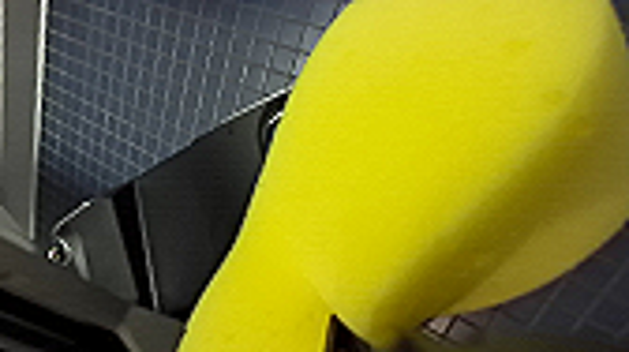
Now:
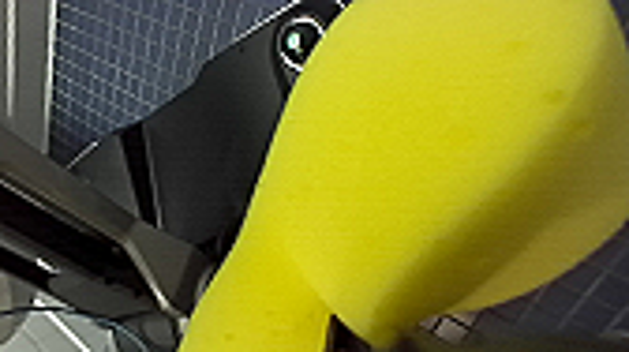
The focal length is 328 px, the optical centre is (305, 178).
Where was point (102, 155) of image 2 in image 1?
[94, 215]
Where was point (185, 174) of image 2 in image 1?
[177, 237]
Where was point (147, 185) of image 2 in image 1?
[140, 245]
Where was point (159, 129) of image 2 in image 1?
[150, 190]
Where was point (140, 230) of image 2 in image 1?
[135, 315]
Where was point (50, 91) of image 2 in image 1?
[39, 130]
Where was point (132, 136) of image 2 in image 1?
[125, 196]
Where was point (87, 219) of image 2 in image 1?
[83, 313]
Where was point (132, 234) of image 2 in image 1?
[127, 320]
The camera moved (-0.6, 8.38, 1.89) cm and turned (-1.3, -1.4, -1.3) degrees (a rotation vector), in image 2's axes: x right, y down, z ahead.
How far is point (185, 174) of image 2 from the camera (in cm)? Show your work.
In image 1: (177, 237)
Lens distortion: small
With the camera's turn undone = (177, 237) rotated by (1.3, 1.4, 1.3) degrees = (185, 226)
Parallax in y = 226 − 174 = 52 px
Pixels from centre = 226 − 178 = 48 px
Depth = (focal length × move down − pixels from centre × move ahead) ÷ parallax = (328 × 8.38 − 48 × 1.89) ÷ 52 = (2748.64 − 90.72) ÷ 52 = 2657.92 ÷ 52 = 51.1 cm
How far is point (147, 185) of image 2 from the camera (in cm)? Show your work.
In image 1: (140, 245)
Lens distortion: small
With the camera's turn undone = (140, 245) rotated by (1.3, 1.4, 1.3) degrees = (149, 233)
Parallax in y = 233 − 185 = 48 px
Pixels from centre = 233 − 178 = 55 px
Depth = (focal length × move down − pixels from centre × move ahead) ÷ parallax = (328 × 8.38 − 55 × 1.89) ÷ 48 = (2748.64 − 103.95) ÷ 48 = 2644.69 ÷ 48 = 55.1 cm
